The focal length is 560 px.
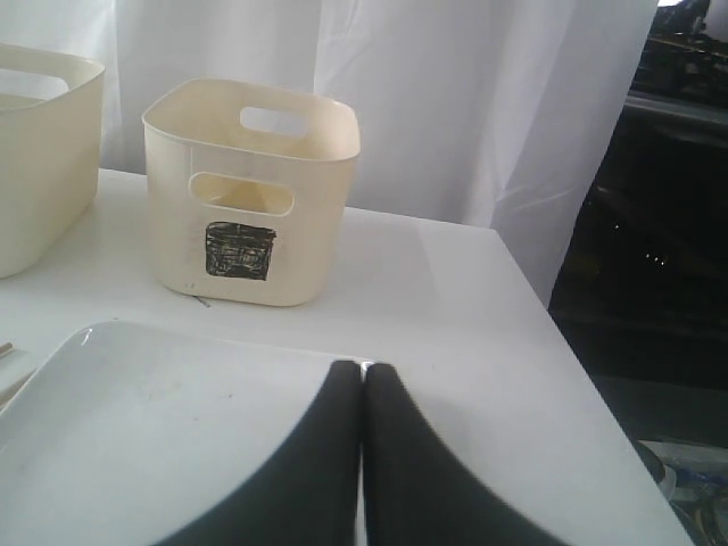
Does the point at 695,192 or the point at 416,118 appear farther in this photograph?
the point at 695,192

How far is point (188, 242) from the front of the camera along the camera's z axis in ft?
1.561

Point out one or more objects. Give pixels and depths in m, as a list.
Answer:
- square bin (256,193): 0.710 m
- large white plate (138,432): 0.370 m

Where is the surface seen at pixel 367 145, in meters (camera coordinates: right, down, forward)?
(0.008, -0.144, 0.780)

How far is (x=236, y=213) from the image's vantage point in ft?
1.503

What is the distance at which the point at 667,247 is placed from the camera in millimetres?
1567

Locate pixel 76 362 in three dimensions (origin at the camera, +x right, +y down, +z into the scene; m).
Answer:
(-0.206, 0.082, 0.408)

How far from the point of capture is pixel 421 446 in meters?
0.083

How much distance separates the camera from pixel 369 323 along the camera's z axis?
0.535 meters

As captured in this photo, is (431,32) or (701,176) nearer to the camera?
(431,32)

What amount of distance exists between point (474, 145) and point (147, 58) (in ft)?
1.463

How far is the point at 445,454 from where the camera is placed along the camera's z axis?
0.082 meters

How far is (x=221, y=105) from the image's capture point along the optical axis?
0.645m

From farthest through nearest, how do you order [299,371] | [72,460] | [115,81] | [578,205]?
[578,205], [115,81], [299,371], [72,460]

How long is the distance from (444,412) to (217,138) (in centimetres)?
40.7

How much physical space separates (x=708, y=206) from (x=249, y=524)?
67.92 inches

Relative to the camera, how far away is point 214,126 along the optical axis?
64.5cm

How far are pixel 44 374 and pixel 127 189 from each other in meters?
0.372
